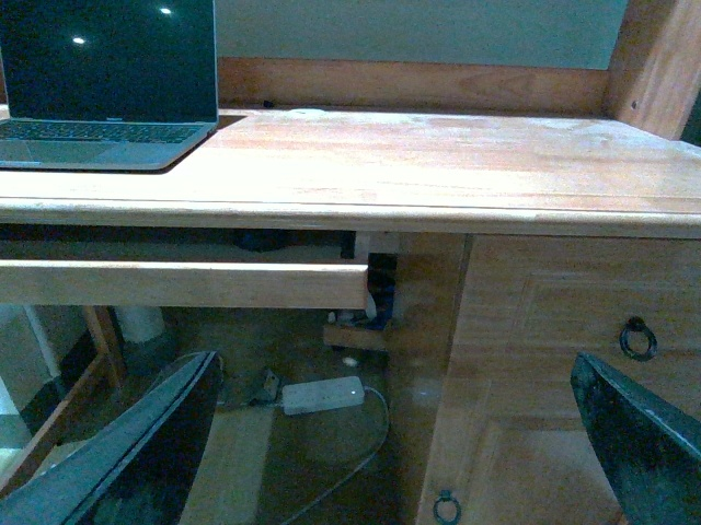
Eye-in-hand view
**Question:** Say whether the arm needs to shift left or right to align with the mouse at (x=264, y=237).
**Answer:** left

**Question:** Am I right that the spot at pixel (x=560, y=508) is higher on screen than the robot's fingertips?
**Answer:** no

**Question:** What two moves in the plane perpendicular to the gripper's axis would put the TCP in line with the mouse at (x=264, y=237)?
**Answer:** left: 3.4 in, then down: 4.1 in

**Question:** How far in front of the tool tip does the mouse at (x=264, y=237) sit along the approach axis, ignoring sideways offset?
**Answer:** roughly 10.9 in

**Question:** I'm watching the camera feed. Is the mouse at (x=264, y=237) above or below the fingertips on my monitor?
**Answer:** above

